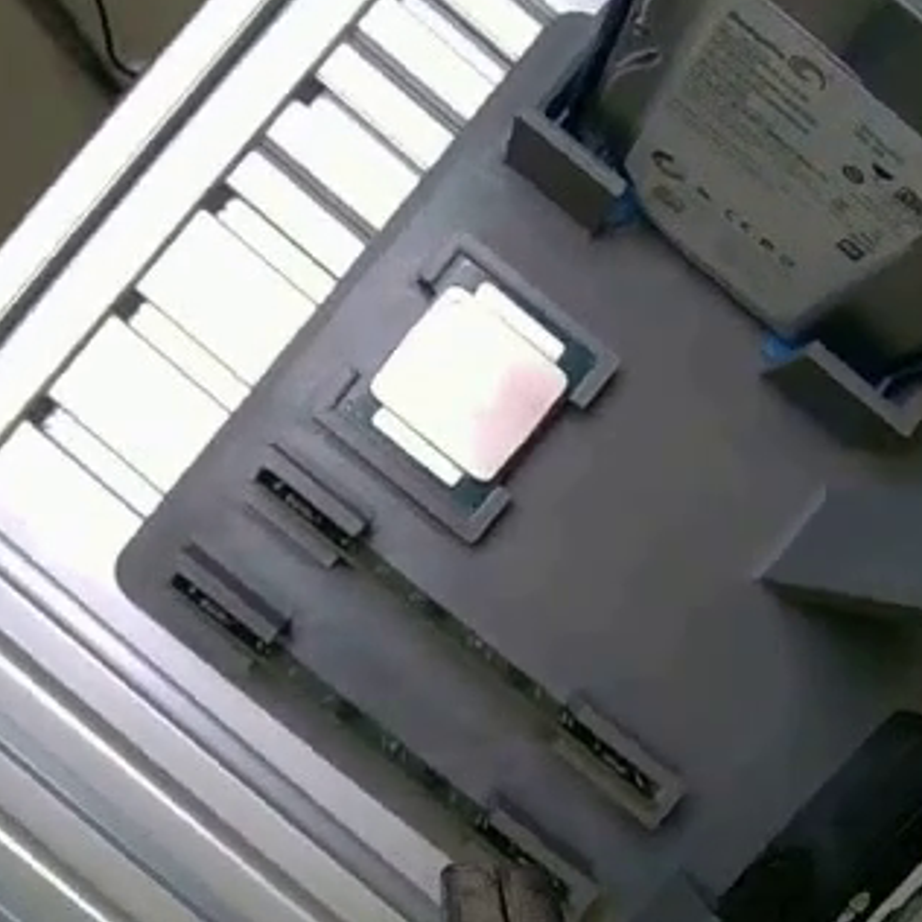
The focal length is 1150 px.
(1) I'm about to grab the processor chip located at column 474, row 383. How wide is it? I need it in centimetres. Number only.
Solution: 4.3
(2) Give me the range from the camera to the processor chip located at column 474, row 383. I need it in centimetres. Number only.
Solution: 30.6
